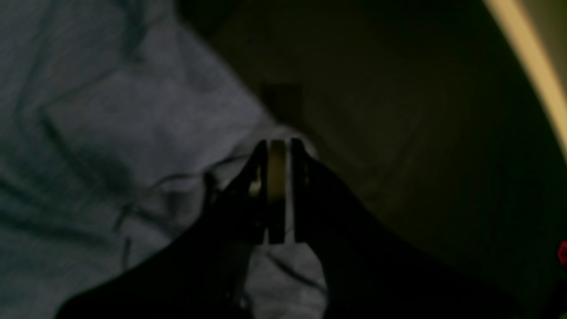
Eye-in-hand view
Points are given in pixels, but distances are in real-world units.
Q1. Measure the straight-line distance from the spot at [497, 264] to the spot at [32, 49].
A1. 50.6 cm.

Q2. Tell me the distance from the camera to the spot at [486, 232].
A2. 30.4 cm.

Q3. distance the spot at [81, 281] and the spot at [453, 17]
A3. 42.8 cm.

Q4. Give me the range from the camera to the spot at [112, 233].
A4. 16.6 cm.

Q5. What is the distance between the camera and the spot at [497, 264]?
A5. 31.2 cm.

Q6. camera to the spot at [81, 281] distance pls
A6. 16.2 cm.

Q7. what is distance of the spot at [391, 133] to the camera
A7. 25.1 cm.

Q8. At what distance from the camera does the spot at [453, 17] appear?
A8. 27.6 cm.

